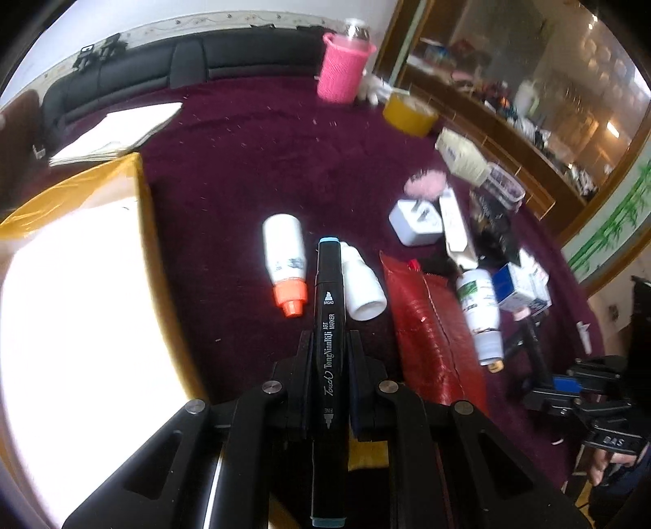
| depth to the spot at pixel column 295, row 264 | 0.158 metres |
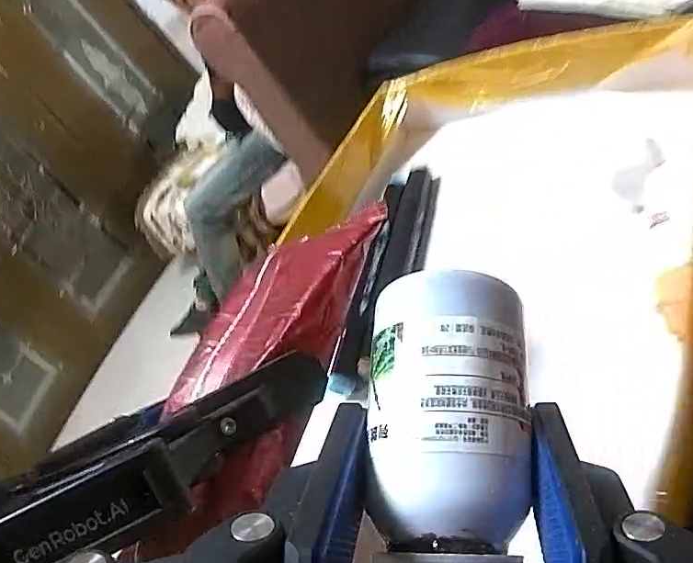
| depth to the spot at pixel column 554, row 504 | 0.081 metres |
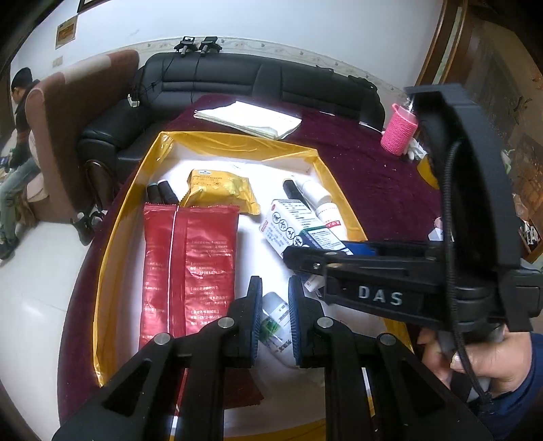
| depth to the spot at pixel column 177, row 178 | 0.223 metres |
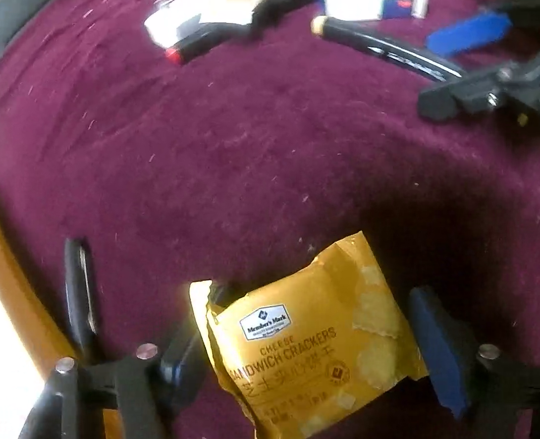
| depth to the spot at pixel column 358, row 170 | 0.144 metres |
